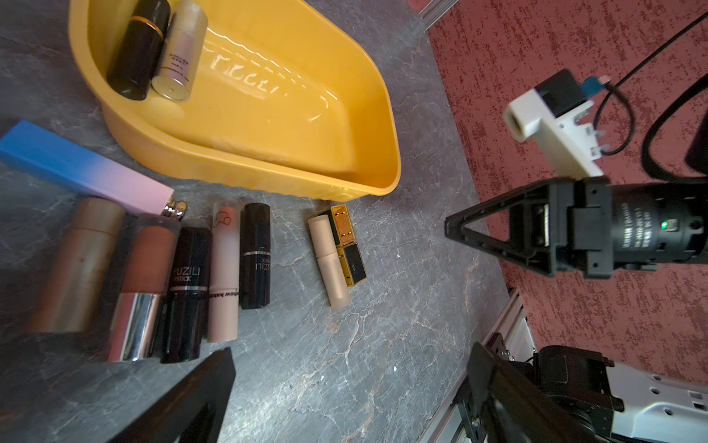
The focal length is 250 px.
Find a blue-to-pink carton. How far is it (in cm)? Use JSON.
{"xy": [84, 167], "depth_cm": 13.5}
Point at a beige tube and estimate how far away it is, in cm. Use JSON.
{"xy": [332, 265], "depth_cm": 23.9}
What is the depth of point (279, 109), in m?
0.26
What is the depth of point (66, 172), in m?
0.13
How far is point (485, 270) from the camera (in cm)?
53.8
